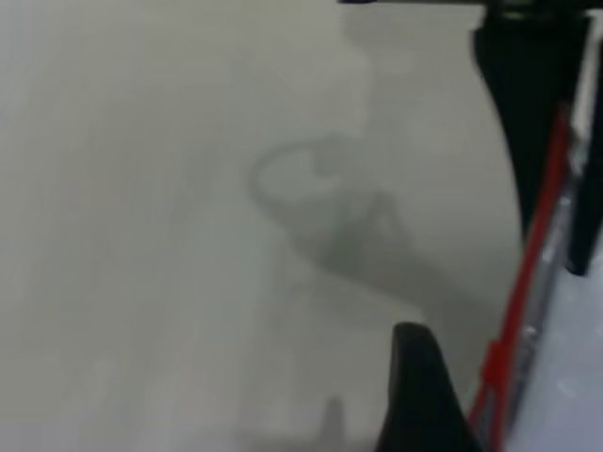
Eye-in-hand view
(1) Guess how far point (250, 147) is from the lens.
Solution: 31.6 cm.
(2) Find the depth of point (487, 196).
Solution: 30.1 cm.
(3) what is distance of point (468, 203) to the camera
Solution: 29.9 cm.
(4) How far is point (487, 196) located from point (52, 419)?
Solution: 23.3 cm.
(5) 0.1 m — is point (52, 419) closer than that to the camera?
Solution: No.
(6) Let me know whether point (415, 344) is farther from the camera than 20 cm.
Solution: No.
